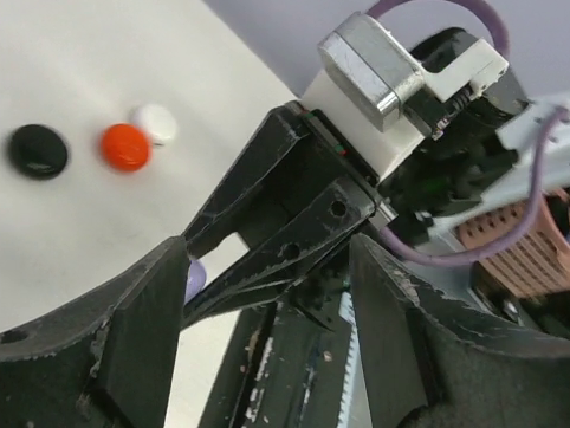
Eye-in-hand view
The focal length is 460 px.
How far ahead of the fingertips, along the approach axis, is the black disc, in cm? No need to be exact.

18

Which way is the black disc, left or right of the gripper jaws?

left

